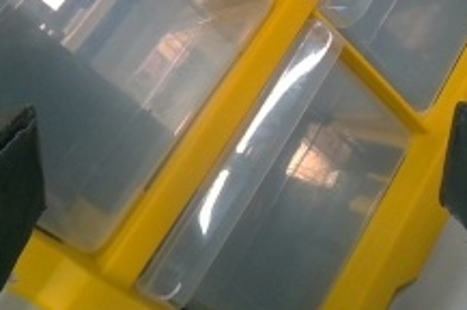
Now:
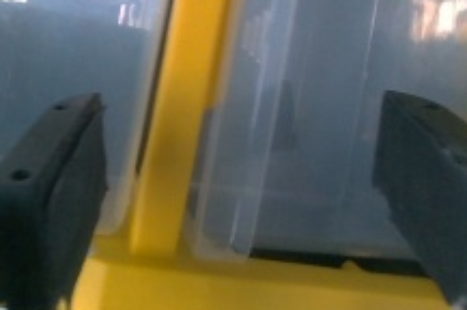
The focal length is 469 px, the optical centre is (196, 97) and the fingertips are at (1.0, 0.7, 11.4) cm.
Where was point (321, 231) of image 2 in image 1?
out of view
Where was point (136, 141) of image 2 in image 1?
[134, 192]
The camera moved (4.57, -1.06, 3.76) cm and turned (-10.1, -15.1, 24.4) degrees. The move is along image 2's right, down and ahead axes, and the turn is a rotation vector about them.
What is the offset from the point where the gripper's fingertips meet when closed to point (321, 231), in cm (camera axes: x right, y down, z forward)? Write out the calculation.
In image 1: out of view, so can't triangulate
Estimated depth ≈ 13.2 cm
Right of the camera = (x − centre x) × depth / focal length = (321 − 196) × 13.2 / 469 = 3.5 cm
Down from the camera = (y − centre y) × depth / focal length = (231 − 97) × 13.2 / 469 = 3.8 cm
From the fingertips = (right, down, depth) − fingertips = (3.5, 3.8, 13.2) − (1.0, 0.7, 11.4) = (2.5, 3.1, 1.8) cm
Between the fingers? no
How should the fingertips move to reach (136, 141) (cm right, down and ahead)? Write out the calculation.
In image 1: (134, 192)
Lens distortion: small
Corrected for the turn = (134, 192) rotated by (10.1, 15.1, -24.4) degrees = (282, 101)
Parallax in x = 282 − 136 = 146 px
Pixels from centre = 282 − 196 = 86 px
Depth = (focal length × move right − pixels from centre × move ahead) / parallax = (469 × 4.57 − 86 × 3.76) / 146 = (2143.33 − 323.36) / 146 = 1819.97 / 146 = 12.5 cm
Right of the camera = (x − centre x) × depth / focal length = (136 − 196) × 12.5 / 469 = -1.6 cm
Down from the camera = (y − centre y) × depth / focal length = (141 − 97) × 12.5 / 469 = 1.2 cm
From the fingertips = (right, down, depth) − fingertips = (-1.6, 1.2, 12.5) − (1.0, 0.7, 11.4) = (-2.6, 0.5, 1.1) cm
Between the fingers? maybe
